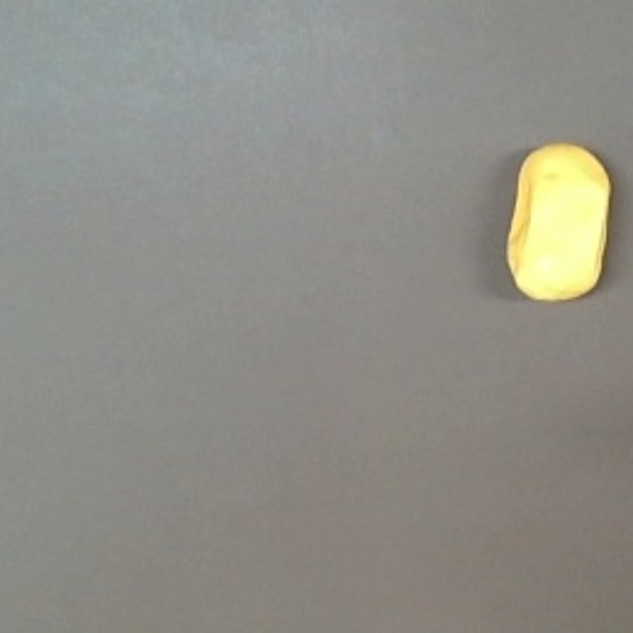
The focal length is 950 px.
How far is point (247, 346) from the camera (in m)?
0.62
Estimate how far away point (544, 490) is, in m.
0.64
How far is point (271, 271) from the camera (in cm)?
60.9
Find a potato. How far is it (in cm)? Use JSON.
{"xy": [561, 225], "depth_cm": 54.7}
